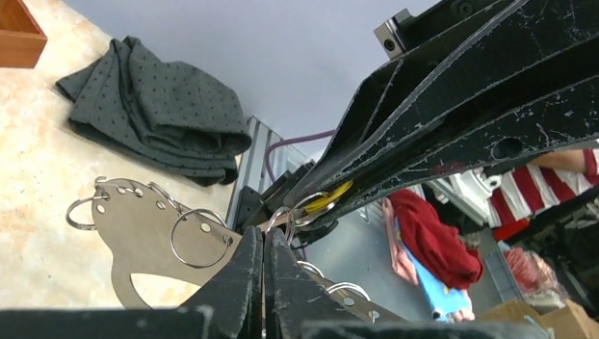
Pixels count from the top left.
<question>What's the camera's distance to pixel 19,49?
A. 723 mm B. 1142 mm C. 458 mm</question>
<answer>C. 458 mm</answer>
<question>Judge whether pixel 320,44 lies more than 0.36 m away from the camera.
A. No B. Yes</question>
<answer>B. Yes</answer>
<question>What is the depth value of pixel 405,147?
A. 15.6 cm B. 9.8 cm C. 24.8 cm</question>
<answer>A. 15.6 cm</answer>
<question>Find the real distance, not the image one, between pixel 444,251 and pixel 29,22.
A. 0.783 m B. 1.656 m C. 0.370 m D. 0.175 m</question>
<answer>A. 0.783 m</answer>
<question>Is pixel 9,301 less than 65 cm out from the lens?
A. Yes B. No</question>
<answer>A. Yes</answer>
